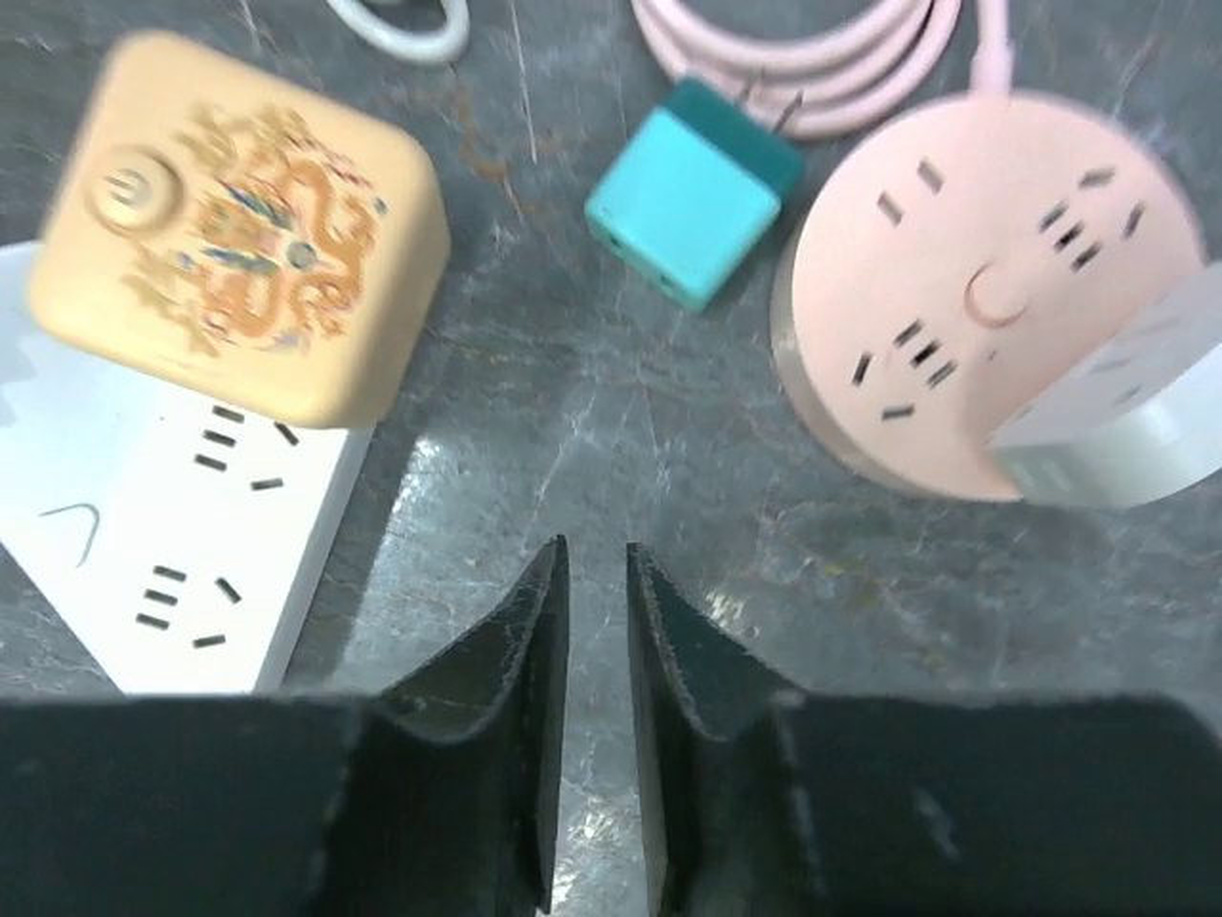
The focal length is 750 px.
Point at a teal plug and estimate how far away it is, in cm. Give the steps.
Position in the image: (678, 201)
Endpoints: (636, 266), (750, 117)
Apparent span = √((750 - 636)² + (266 - 117)²) = 188 px
Real span ≈ 4.6 cm
Distance from the camera = focal length · real span / apparent span = 750 · 4.6 / 188 = 18.4 cm
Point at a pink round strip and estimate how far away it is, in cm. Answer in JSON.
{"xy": [974, 287], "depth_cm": 18.0}
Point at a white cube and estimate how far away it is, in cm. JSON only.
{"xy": [1127, 430], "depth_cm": 12.7}
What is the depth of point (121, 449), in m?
0.179
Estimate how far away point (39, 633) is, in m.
0.219
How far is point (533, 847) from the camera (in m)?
0.087
